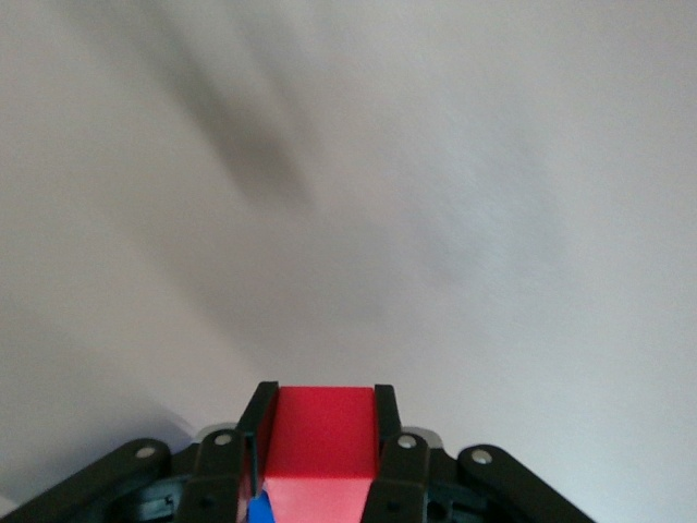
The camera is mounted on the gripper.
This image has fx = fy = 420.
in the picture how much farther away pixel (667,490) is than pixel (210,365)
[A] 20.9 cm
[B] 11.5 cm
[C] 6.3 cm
[C] 6.3 cm
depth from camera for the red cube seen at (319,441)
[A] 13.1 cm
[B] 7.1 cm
[A] 13.1 cm
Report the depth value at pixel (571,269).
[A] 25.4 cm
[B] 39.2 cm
[A] 25.4 cm
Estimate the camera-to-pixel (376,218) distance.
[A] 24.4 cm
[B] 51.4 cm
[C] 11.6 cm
[A] 24.4 cm
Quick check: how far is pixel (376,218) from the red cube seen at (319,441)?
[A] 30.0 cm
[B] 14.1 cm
[B] 14.1 cm
